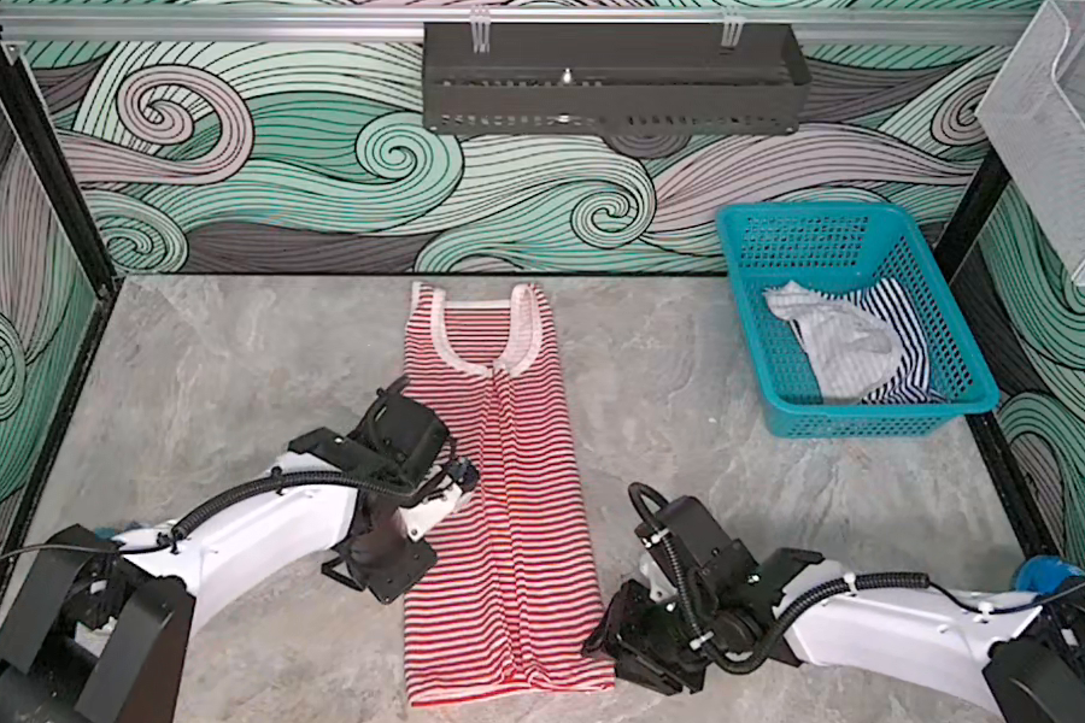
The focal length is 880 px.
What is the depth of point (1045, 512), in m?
1.05
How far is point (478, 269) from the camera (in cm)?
126.5
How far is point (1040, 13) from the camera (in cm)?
90.8
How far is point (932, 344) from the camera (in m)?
1.07
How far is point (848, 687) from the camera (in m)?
0.87
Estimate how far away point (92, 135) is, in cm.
110.1
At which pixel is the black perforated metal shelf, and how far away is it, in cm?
(731, 75), 97.0 cm
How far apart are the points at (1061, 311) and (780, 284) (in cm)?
32.3
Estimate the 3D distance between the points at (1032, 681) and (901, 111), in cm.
81.5
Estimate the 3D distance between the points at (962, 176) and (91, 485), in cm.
116.3
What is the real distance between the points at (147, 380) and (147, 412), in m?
0.06
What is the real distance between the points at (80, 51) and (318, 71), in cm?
27.4
